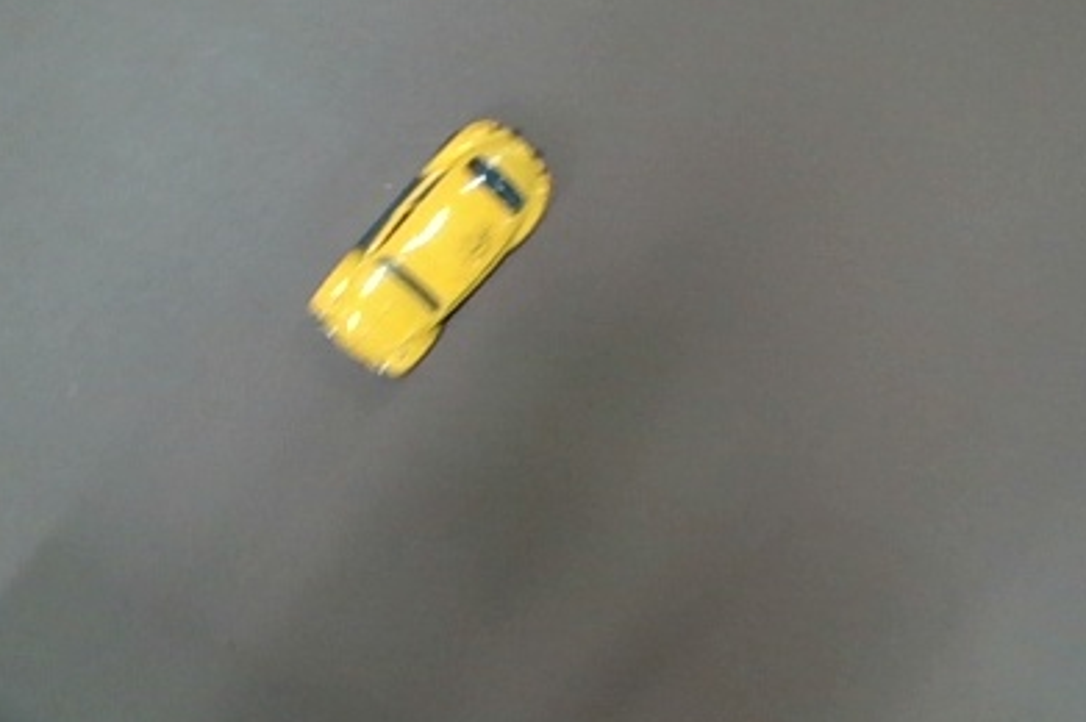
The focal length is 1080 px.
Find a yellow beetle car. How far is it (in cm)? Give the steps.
Pixel: (479, 195)
Opposite edges: (345, 352), (526, 142)
Size in the image = sqrt((526 - 345)^2 + (352 - 142)^2) = 277 px
Actual size: about 10.2 cm
Depth = focal length * actual size / size in the image = 1080 * 10.2 / 277 = 39.8 cm
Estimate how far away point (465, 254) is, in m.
0.387
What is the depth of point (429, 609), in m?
0.456
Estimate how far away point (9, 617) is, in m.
0.420
